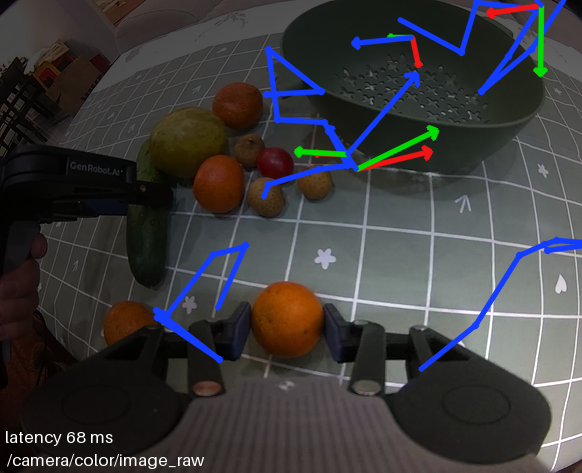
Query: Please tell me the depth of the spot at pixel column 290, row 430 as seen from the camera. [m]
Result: Its depth is about 0.043 m.
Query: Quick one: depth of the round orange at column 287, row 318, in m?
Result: It's 0.139 m away.
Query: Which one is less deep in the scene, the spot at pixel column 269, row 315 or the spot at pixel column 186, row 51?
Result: The spot at pixel column 269, row 315 is closest.
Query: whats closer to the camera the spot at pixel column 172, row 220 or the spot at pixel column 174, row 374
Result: the spot at pixel column 174, row 374
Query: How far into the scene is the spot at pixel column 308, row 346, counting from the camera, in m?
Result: 0.141 m from the camera.
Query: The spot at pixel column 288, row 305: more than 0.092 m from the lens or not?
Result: yes
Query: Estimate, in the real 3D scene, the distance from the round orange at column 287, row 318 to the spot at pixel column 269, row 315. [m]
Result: That's roughly 0.010 m.
